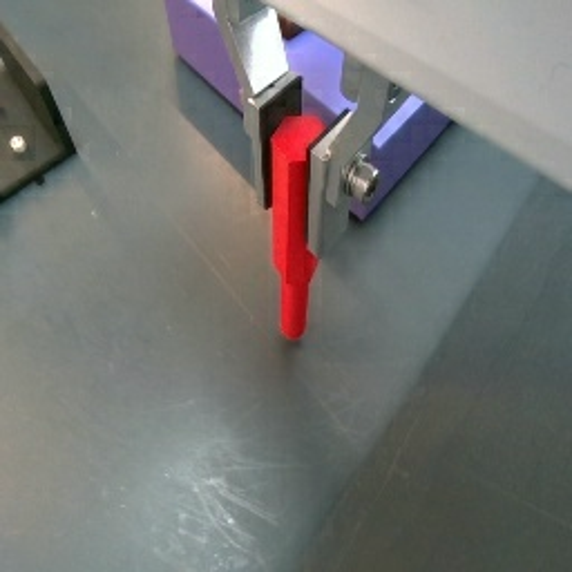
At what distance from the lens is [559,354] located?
0.498 feet

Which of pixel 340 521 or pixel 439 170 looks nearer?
pixel 340 521

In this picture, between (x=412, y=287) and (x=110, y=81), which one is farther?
(x=110, y=81)

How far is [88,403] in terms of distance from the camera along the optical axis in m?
0.193

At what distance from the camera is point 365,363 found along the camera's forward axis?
207 mm

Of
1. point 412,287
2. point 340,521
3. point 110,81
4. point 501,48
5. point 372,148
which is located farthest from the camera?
point 110,81

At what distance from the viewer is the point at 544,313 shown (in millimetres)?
172

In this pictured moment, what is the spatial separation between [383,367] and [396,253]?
67 mm

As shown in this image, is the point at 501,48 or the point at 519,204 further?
the point at 519,204

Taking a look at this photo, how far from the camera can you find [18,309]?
0.710 feet

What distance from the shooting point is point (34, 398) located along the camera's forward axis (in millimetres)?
193

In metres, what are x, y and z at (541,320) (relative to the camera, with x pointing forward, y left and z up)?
(0.170, -0.129, -0.013)

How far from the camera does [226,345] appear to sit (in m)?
0.209

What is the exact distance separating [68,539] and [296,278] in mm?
144

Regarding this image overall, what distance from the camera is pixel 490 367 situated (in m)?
0.169

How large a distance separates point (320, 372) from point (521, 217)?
170mm

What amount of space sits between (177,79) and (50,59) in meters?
0.127

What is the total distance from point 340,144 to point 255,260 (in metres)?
0.133

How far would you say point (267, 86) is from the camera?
12.9cm

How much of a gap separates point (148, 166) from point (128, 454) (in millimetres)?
165

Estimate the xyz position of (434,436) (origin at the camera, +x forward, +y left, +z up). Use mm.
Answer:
(160, -72, -52)

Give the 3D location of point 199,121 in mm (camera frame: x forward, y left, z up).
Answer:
(295, 68, 104)

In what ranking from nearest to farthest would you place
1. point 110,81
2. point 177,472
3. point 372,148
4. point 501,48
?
point 501,48, point 177,472, point 372,148, point 110,81
